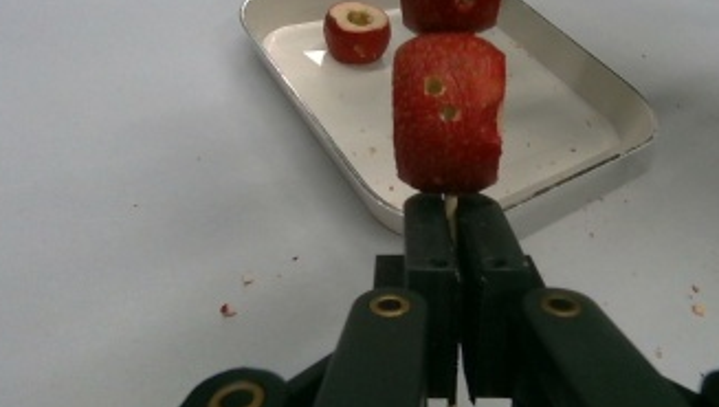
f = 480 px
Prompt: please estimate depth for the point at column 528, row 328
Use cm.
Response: ~6 centimeters.

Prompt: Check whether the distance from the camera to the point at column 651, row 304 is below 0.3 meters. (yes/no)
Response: Yes.

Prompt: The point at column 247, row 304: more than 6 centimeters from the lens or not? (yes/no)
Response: Yes.

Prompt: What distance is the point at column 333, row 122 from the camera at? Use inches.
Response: ~8 inches.

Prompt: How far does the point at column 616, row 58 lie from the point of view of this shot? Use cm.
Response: ~27 centimeters.

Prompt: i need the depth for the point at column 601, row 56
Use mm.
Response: ~268 millimeters.

